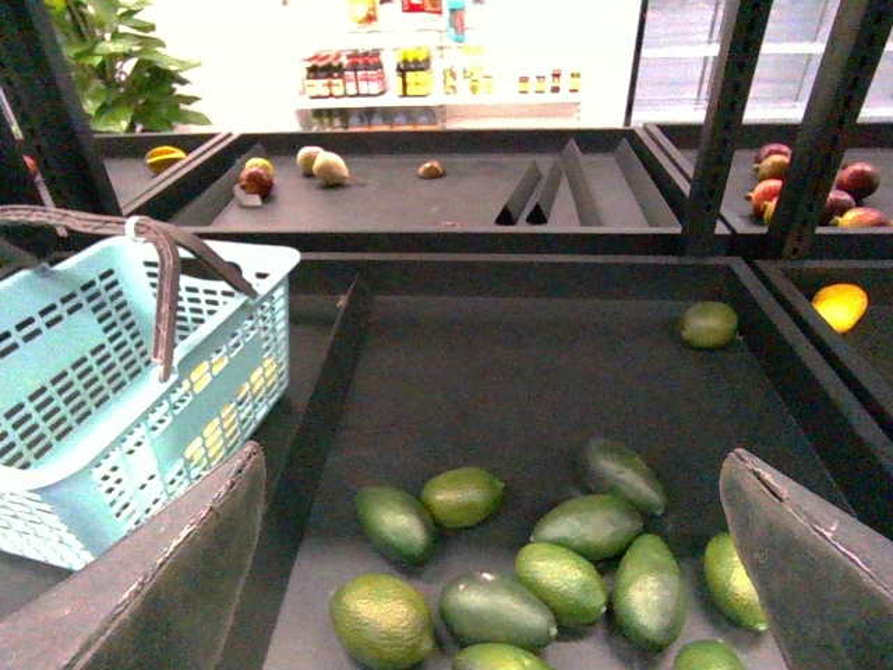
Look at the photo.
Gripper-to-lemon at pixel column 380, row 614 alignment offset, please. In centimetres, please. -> 6.1 left; 33.1 down
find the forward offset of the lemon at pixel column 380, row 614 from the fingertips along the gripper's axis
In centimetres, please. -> 19.1
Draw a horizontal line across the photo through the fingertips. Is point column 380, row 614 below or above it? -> below
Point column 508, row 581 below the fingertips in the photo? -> yes
